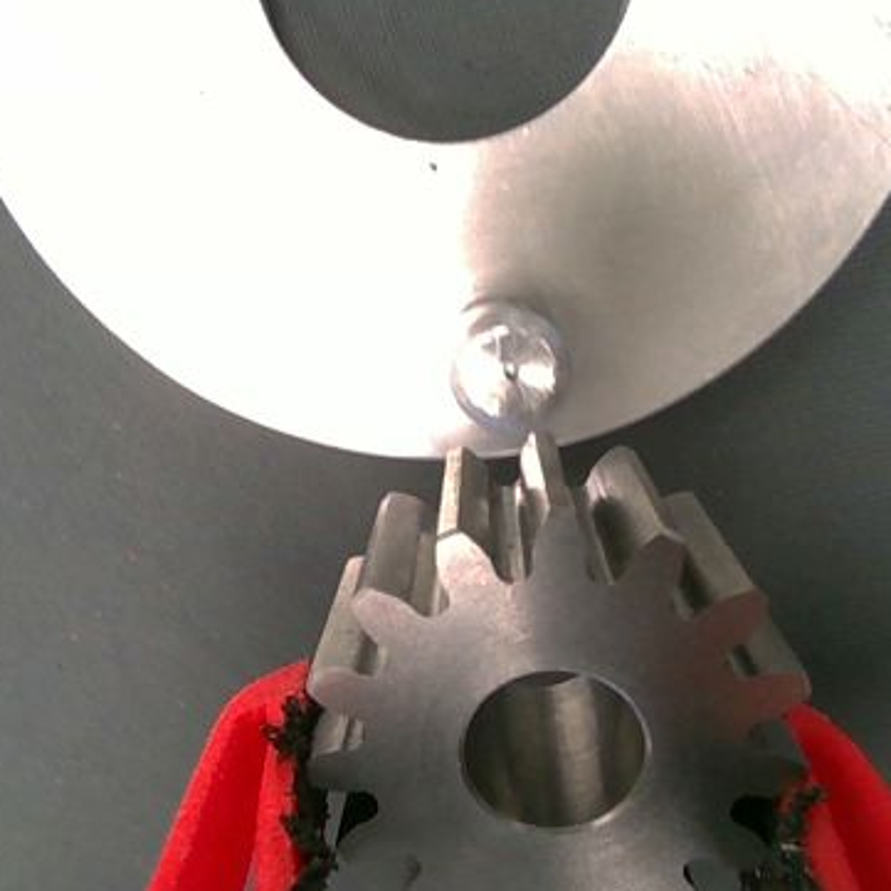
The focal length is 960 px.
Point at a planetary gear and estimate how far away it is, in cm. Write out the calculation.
Position in the image: (554, 739)
Opposite edges: (346, 840), (741, 573)
Size in pixels = sqrt((741 - 346)^2 + (840 - 573)^2) = 477 px
Actual size: about 4.0 cm
Distance = focal length * actual size / size in pixels = 960 * 4.0 / 477 = 8.1 cm
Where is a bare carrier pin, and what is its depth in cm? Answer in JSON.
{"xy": [507, 361], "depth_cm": 12.7}
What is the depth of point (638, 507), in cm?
8.0
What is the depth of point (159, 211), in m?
0.128
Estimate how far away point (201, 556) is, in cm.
14.8
